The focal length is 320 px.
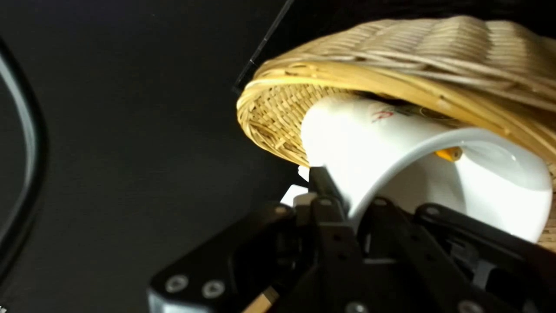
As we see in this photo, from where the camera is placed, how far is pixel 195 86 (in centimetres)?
45.4

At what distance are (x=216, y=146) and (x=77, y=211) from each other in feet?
0.729

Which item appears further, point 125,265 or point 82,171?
point 125,265

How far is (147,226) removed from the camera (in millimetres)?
491

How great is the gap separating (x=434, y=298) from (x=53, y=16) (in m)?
0.500

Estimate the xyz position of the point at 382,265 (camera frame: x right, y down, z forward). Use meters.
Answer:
(0.031, 0.032, 0.095)

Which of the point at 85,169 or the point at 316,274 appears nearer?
the point at 316,274

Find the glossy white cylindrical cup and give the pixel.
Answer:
(364, 134)

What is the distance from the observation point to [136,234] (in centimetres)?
49.3

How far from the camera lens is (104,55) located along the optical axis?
1.392ft

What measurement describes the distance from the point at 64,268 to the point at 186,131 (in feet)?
0.949

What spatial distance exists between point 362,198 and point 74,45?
1.452 feet

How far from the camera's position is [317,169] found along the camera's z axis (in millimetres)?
162

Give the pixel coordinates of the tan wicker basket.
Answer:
(461, 45)

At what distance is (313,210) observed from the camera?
0.405 ft

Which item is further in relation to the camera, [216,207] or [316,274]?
[216,207]

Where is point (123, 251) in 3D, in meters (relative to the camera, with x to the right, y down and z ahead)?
(-0.242, 0.149, 0.499)

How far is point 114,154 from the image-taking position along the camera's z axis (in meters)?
0.451

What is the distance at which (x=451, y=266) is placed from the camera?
0.281ft
